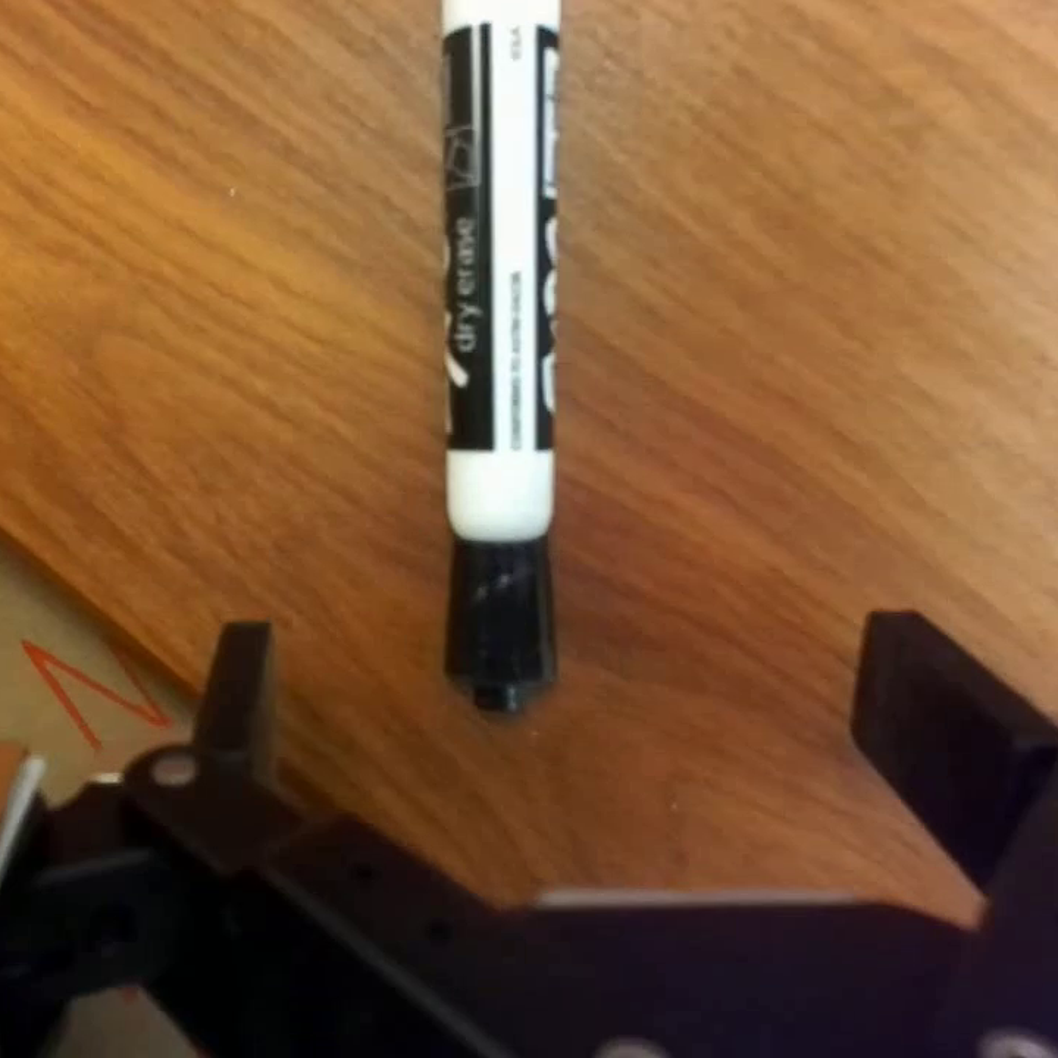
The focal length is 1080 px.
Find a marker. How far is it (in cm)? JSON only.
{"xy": [500, 296], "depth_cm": 16.7}
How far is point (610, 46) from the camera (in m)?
0.18
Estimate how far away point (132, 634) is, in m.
0.21
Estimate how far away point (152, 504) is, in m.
0.21
